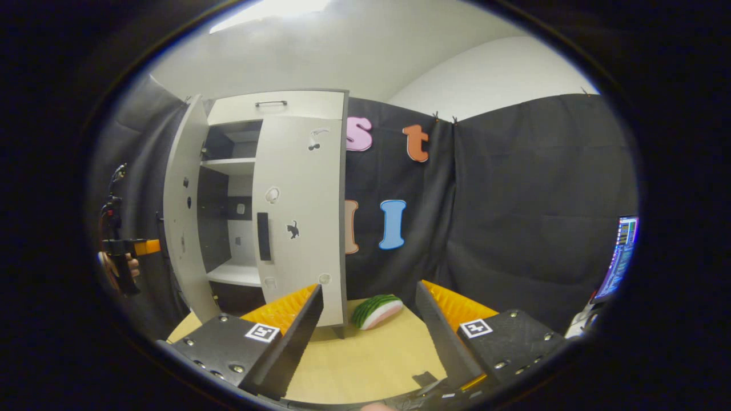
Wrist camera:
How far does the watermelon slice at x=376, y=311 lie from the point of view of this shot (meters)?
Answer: Approx. 0.770 m
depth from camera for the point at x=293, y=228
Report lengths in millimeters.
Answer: Approx. 515 mm
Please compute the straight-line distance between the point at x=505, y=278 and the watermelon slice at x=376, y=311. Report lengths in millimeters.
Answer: Approx. 771 mm
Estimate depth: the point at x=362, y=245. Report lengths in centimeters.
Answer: Approx. 101.1 cm
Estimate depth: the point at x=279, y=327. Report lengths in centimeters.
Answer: Approx. 7.7 cm
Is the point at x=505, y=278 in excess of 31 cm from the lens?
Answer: Yes
